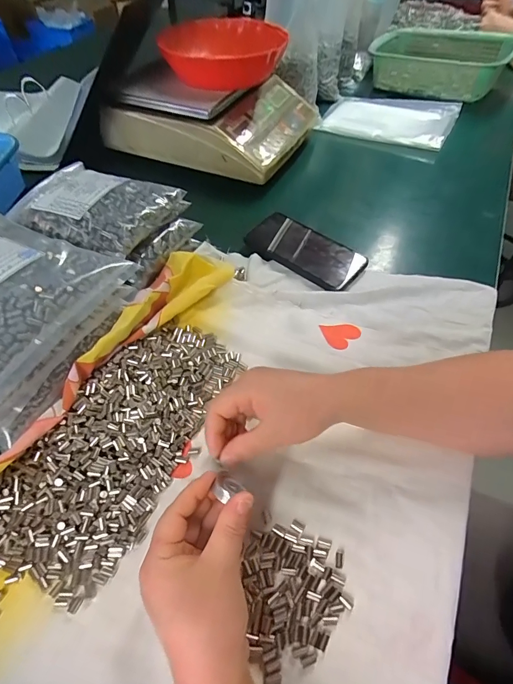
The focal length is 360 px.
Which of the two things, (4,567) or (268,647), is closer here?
(268,647)

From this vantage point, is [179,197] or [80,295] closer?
[80,295]

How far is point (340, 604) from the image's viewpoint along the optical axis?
0.842 feet

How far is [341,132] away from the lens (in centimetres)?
76.8

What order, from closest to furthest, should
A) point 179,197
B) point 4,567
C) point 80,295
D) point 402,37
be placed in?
point 4,567
point 80,295
point 179,197
point 402,37

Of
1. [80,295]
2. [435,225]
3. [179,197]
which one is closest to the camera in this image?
[80,295]

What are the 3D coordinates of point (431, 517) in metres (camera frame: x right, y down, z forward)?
(0.146, 0.148, 0.299)

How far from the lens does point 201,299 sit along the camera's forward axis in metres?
0.451

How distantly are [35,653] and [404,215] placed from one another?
66.1 cm

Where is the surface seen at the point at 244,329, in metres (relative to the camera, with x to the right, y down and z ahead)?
(-0.014, -0.013, 0.426)

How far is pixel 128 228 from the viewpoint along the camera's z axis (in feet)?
1.330

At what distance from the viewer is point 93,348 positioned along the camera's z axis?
359 mm

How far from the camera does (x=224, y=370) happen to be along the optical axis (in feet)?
1.289

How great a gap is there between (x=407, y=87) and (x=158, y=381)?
91.0 centimetres

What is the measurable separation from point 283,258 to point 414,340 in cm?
19.8

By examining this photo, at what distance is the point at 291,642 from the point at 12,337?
1.031 feet

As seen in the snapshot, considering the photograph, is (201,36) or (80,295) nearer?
(80,295)

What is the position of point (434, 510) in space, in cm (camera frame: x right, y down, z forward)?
(15.0, 14.3, 30.2)

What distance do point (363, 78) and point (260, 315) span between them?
0.882 m

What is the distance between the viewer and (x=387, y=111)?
79.8 cm

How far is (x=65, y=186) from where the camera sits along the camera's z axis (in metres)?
0.437

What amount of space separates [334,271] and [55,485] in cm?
39.1

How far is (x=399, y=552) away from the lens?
283 millimetres
